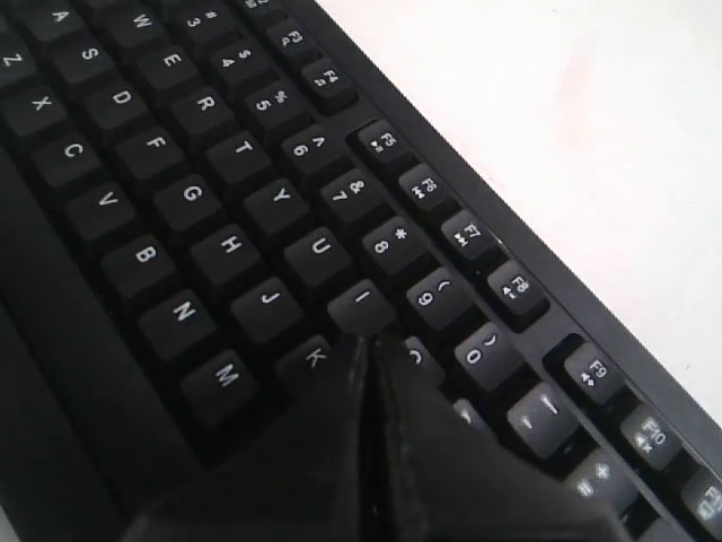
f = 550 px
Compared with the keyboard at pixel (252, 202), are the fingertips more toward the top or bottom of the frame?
Bottom

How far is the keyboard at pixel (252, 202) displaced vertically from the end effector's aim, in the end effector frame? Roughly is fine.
Up 32 millimetres

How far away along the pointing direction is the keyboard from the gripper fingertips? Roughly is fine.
47 millimetres

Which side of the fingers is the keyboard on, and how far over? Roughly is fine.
Left 31 millimetres

